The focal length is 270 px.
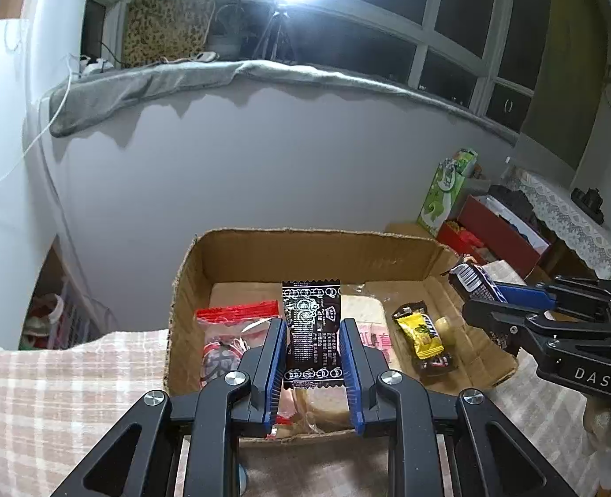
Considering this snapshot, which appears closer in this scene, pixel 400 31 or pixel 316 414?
pixel 316 414

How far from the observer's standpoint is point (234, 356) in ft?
0.46

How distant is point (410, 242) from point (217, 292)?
20.2 cm

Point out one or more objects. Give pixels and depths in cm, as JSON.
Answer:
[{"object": "black sachet", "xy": [312, 321], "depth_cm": 12.3}, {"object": "cardboard box", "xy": [239, 250], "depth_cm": 24.3}]

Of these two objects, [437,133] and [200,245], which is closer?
[200,245]

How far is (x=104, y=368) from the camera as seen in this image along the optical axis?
0.17 m

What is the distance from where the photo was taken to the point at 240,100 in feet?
1.56

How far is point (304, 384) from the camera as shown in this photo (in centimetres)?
11.2

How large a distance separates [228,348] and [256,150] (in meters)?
0.50

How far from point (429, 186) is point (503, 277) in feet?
1.83

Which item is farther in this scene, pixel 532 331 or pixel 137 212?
pixel 137 212

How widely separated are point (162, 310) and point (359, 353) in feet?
2.59

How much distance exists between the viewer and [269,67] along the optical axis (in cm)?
44.9

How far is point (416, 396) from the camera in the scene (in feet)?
0.22

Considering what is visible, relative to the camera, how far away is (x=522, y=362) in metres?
0.23

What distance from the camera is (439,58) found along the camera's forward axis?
1.25 m

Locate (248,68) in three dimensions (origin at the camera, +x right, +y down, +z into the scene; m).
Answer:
(-0.110, -0.344, 0.430)

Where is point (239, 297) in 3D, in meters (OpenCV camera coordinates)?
(-0.063, 0.046, 0.250)
